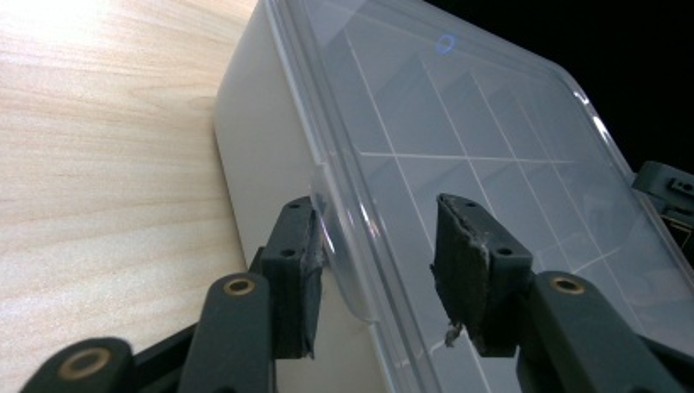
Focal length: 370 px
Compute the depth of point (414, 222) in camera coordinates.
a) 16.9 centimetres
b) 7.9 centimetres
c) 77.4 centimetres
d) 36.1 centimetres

a) 16.9 centimetres

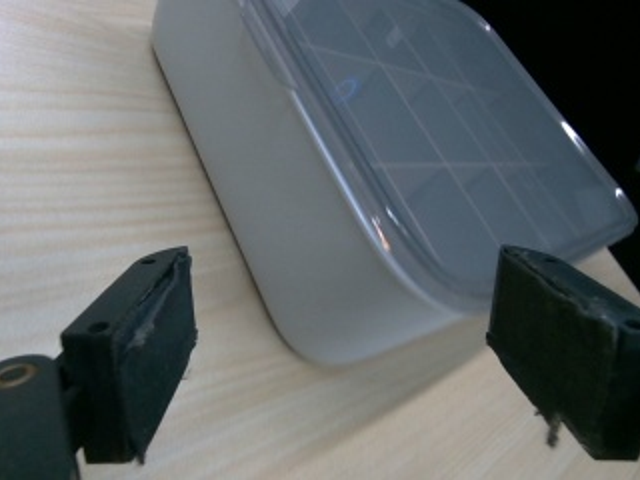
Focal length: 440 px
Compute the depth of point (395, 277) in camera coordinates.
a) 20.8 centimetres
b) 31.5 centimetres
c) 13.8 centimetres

c) 13.8 centimetres

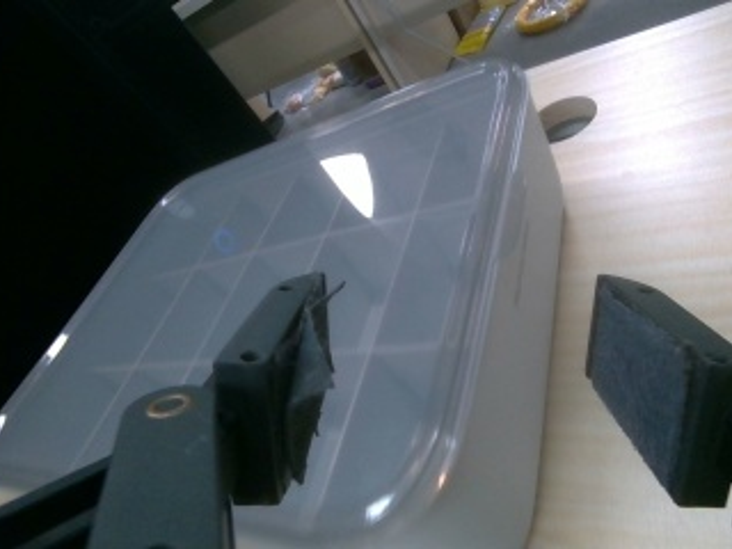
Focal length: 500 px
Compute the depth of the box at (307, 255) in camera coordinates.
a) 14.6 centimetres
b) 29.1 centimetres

b) 29.1 centimetres

